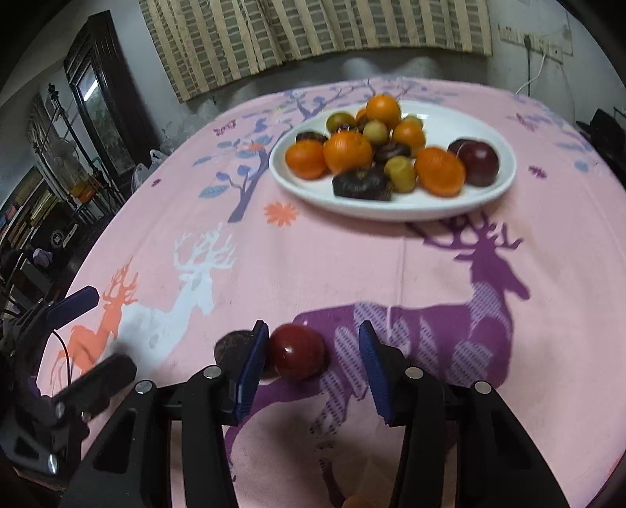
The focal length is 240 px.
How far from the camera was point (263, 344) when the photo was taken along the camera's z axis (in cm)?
10.9

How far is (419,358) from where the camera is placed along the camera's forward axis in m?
0.115

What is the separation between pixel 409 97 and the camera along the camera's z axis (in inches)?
13.27

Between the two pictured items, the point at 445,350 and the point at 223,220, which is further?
the point at 223,220

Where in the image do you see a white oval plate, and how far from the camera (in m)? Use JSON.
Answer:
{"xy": [493, 192], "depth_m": 0.127}

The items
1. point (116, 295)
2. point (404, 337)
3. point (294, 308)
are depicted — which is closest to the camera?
point (404, 337)

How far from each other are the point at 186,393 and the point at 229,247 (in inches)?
6.38

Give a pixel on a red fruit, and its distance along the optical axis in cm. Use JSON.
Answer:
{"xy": [298, 352], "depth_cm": 11.5}

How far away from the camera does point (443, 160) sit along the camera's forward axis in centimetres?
15.4

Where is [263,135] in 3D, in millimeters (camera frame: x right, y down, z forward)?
(-86, -220, 358)

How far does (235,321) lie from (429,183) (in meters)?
0.179

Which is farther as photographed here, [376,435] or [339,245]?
[339,245]

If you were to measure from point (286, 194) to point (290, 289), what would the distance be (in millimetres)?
108

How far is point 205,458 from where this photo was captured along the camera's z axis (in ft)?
0.132

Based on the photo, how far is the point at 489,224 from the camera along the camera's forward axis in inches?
5.98

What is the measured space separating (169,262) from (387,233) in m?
0.212

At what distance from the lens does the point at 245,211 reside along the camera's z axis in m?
0.234

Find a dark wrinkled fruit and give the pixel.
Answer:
(231,344)

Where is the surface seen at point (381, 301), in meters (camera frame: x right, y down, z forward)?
(0.040, 0.021, 0.142)

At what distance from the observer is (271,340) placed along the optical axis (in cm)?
12.1
